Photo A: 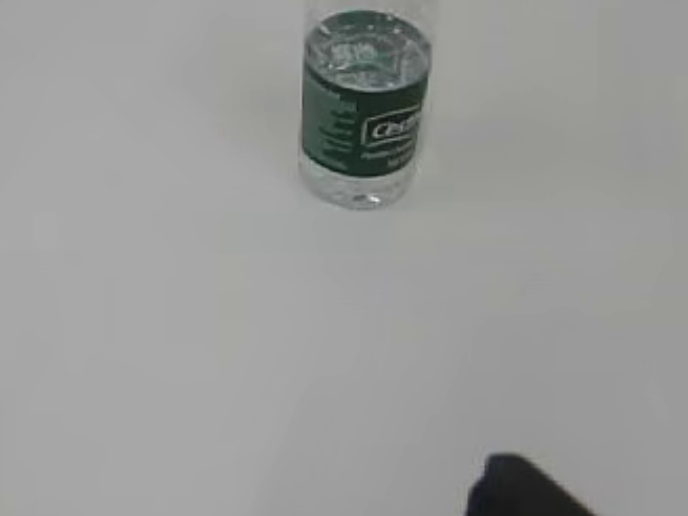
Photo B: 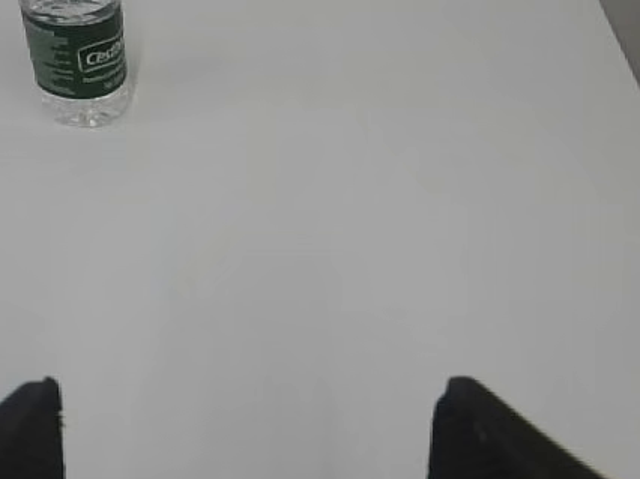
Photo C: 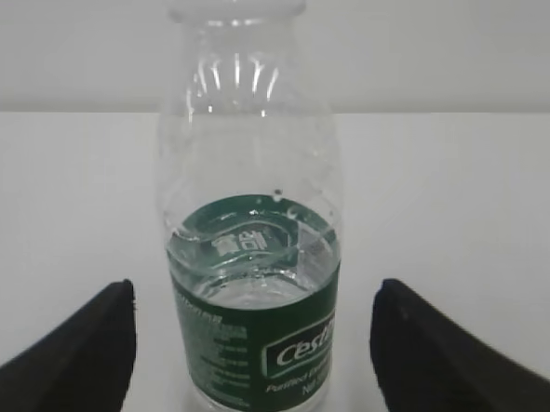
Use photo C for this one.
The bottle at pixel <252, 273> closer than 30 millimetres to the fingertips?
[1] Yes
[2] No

[1] Yes

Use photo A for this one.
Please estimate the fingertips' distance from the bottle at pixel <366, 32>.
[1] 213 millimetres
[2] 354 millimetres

[2] 354 millimetres

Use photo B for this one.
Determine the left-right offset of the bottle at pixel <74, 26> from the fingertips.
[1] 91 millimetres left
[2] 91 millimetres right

[1] 91 millimetres left

